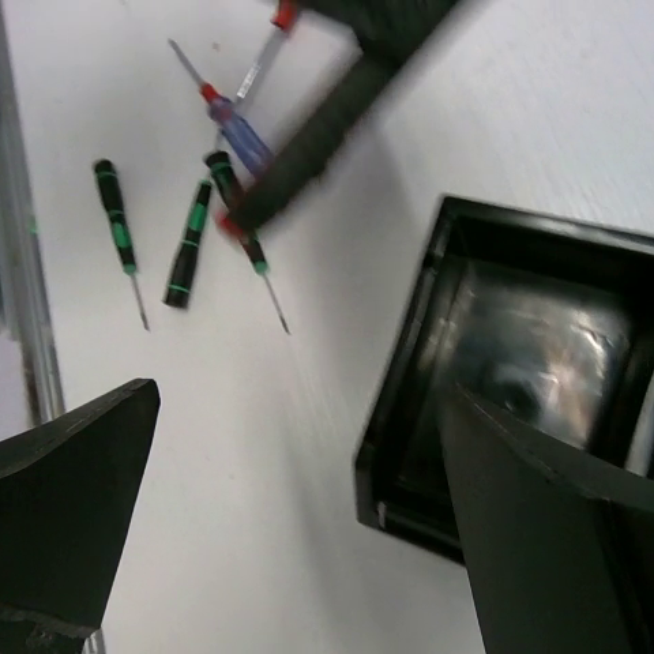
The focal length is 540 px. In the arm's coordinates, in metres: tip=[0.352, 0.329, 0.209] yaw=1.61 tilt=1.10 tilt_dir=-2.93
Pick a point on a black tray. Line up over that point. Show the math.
Black tray: pixel (556, 316)
Where the gripper would land: (385, 411)
Error right in the picture ~ 0.087 m
Error up in the picture ~ 0.057 m
Picture right, in the arm's axes = (cos(yaw), sin(yaw)) = (cos(1.61), sin(1.61)) = (-0.039, 0.999)
Picture up, in the arm's axes = (-sin(yaw), cos(yaw)) = (-0.999, -0.039)
Move = error right * picture right + error up * picture up = 0.087 * (-0.039, 0.999) + 0.057 * (-0.999, -0.039) = (-0.060, 0.085) m
Goal = tip + move = (0.352, 0.329) + (-0.060, 0.085) = (0.292, 0.414) m
Distance to move = sqrt((-0.060)**2 + 0.085**2) = 0.104 m
Lined up already (within 0.02 m)? 0.104 >= 0.02, so no
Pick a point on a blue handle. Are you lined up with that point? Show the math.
Blue handle: pixel (239, 132)
Where the gripper would land: (385, 411)
Error right in the picture ~ -0.120 m
Error up in the picture ~ 0.210 m
Picture right, in the arm's axes = (cos(yaw), sin(yaw)) = (cos(1.61), sin(1.61)) = (-0.039, 0.999)
Picture up, in the arm's axes = (-sin(yaw), cos(yaw)) = (-0.999, -0.039)
Move = error right * picture right + error up * picture up = -0.120 * (-0.039, 0.999) + 0.210 * (-0.999, -0.039) = (-0.205, -0.128) m
Goal = tip + move = (0.352, 0.329) + (-0.205, -0.128) = (0.147, 0.201) m
Distance to move = sqrt((-0.205)**2 + (-0.128)**2) = 0.242 m
Lined up (within 0.02 m)? 0.242 >= 0.02, so no
